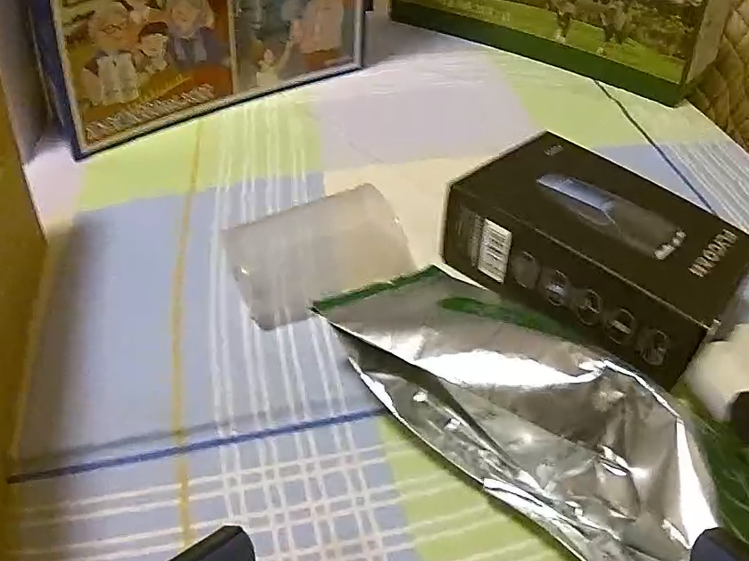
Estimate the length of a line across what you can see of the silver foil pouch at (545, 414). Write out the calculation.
Real size ≈ 6.0 cm
Endpoints: (487, 492), (595, 350)
Size in pixels = √((595 − 487)² + (492 − 350)²) = 178 px
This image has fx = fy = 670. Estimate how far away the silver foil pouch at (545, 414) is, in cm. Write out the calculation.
Depth = focal length × real size / size in pixels = 670 × 6.0 / 178 = 22.6 cm
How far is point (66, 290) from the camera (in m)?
0.278
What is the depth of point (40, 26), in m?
0.287
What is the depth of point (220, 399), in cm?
24.8
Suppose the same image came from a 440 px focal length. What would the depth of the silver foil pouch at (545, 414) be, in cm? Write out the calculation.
Depth = focal length × real size / size in pixels = 440 × 6.0 / 178 = 14.8 cm
